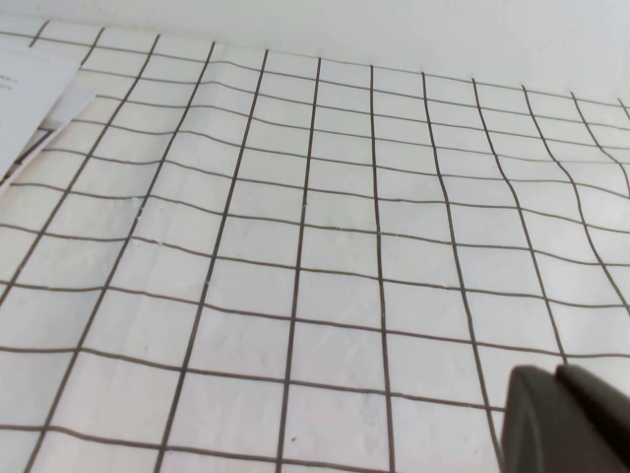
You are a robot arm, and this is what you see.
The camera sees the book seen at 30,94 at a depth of 41 centimeters.
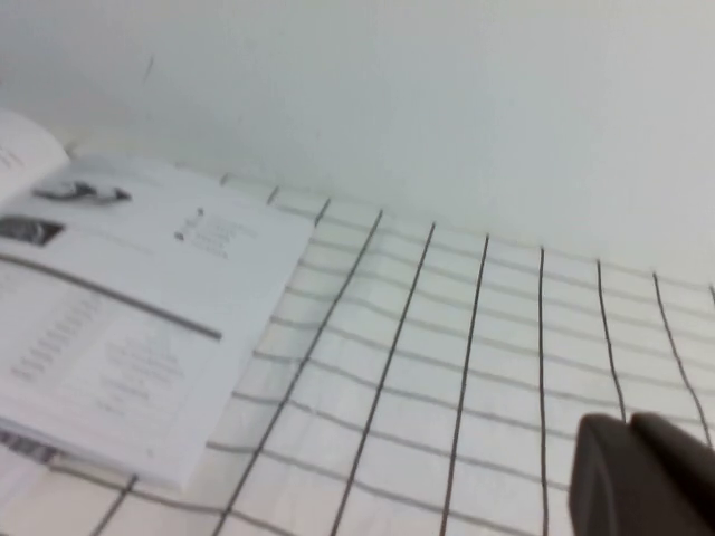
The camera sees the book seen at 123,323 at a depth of 39 centimeters.
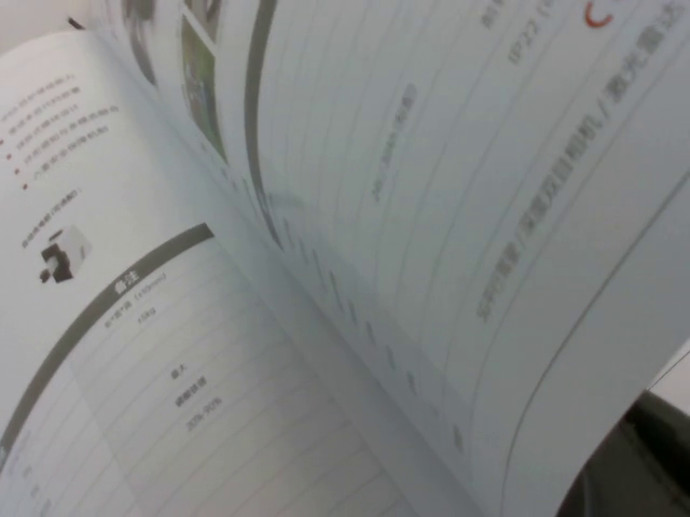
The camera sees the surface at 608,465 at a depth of 8 centimeters.
